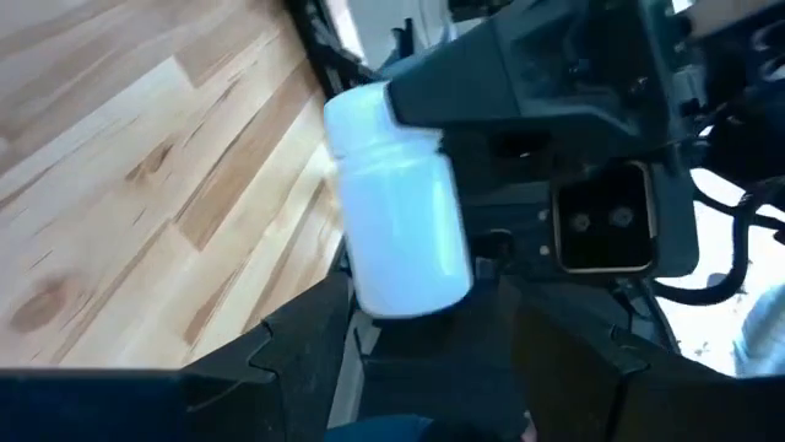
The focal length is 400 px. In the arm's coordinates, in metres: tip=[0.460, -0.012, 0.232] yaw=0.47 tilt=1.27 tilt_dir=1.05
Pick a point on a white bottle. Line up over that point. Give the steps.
White bottle: at (396, 186)
Going straight down, the gripper lands at: (427, 293)
Offset right in the image ≈ -0.010 m
Offset up in the image ≈ 0.029 m
Image right, in the arm's axes = (cos(yaw), sin(yaw)) = (cos(0.47), sin(0.47)) = (0.892, 0.453)
Image up, in the arm's axes = (-sin(yaw), cos(yaw)) = (-0.453, 0.892)
Move = offset right * image right + offset up * image up = -0.010 * (0.892, 0.453) + 0.029 * (-0.453, 0.892) = (-0.022, 0.021) m
Goal = tip + move = (0.460, -0.012) + (-0.022, 0.021) = (0.438, 0.009) m
Length of the move = sqrt((-0.022)^2 + 0.021^2) = 0.030 m
Already lined up (within 0.02 m)? 0.030 >= 0.02, so no
